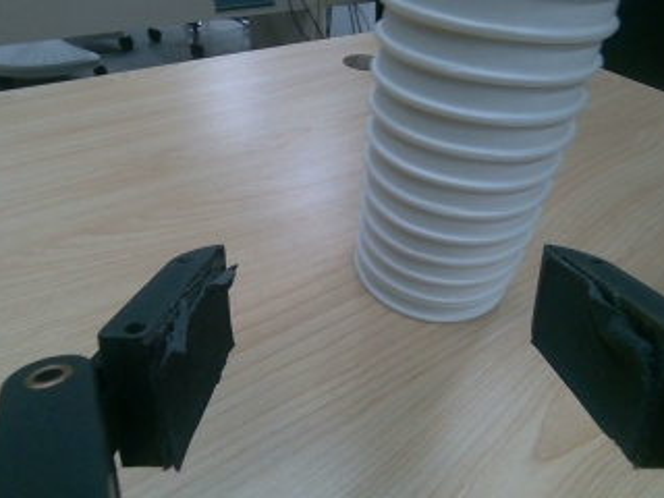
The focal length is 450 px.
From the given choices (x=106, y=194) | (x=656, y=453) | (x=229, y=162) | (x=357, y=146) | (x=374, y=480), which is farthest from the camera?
(x=357, y=146)

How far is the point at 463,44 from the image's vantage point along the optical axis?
148mm

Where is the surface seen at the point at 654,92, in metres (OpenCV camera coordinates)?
(0.349, -0.169, 0.480)

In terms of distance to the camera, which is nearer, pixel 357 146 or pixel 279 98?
pixel 357 146

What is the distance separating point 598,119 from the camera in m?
0.423

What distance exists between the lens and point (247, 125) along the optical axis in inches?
14.87

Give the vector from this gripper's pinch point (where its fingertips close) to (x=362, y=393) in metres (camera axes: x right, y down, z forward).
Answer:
(0.003, 0.057, 0.087)

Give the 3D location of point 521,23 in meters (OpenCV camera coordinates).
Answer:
(0.059, -0.071, 0.140)

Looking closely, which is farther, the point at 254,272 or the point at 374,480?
the point at 254,272

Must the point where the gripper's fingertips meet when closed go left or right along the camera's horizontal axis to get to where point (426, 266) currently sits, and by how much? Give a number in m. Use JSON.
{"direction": "right", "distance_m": 0.034}

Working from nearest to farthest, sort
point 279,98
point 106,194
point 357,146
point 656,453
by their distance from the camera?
point 656,453 → point 106,194 → point 357,146 → point 279,98

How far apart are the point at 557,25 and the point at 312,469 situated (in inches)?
7.04

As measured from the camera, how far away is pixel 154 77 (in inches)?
17.37

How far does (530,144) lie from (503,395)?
0.112 meters

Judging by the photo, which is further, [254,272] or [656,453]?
[254,272]

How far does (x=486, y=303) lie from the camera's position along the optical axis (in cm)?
23.2

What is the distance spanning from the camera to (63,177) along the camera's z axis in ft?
1.017

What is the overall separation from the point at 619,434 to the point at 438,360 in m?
0.143

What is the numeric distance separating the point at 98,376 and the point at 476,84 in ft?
0.468

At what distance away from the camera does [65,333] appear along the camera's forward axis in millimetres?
216

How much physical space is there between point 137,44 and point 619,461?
7.866ft

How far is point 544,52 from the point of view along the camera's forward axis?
0.146m

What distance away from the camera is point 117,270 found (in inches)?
9.76

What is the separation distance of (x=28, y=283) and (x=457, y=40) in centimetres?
23.8

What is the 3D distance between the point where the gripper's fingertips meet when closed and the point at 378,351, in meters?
0.113

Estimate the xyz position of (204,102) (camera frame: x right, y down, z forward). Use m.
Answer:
(-0.115, -0.132, 0.406)

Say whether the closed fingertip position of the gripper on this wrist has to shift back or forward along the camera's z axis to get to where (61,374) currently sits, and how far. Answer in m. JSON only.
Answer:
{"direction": "back", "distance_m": 0.049}
